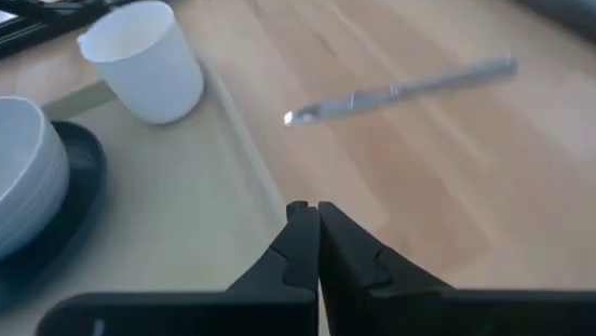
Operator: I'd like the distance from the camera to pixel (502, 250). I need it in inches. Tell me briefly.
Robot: Maybe 9.2 inches.
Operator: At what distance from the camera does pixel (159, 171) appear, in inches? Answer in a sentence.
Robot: I'd estimate 12.6 inches.
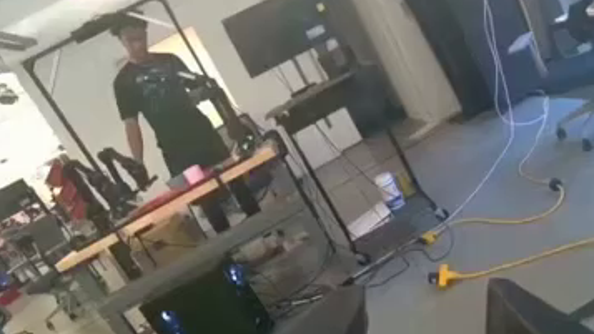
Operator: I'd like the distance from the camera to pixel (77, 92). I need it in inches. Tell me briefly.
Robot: Maybe 174.6 inches.
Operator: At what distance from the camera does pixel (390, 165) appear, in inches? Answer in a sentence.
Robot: I'd estimate 159.4 inches.
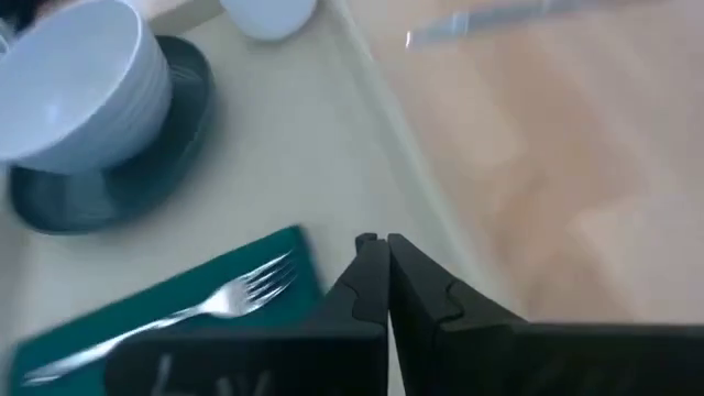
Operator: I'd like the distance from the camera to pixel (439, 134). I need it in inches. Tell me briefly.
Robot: Maybe 9.7 inches.
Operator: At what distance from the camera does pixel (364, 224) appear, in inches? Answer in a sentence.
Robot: I'd estimate 9.1 inches.
